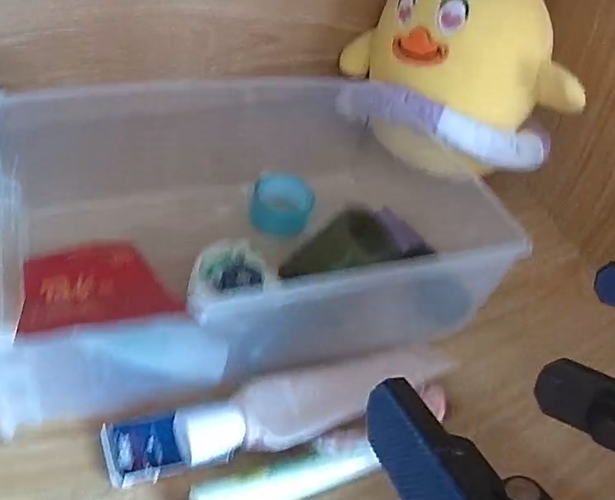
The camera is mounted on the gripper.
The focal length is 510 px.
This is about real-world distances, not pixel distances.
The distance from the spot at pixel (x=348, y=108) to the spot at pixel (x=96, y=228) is 18.3cm.
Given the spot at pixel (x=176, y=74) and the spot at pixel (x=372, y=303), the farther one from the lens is the spot at pixel (x=176, y=74).
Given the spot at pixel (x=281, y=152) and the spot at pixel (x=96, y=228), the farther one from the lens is the spot at pixel (x=281, y=152).
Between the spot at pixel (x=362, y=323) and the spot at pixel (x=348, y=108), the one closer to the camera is the spot at pixel (x=362, y=323).
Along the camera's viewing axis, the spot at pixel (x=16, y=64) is 29.4cm out.
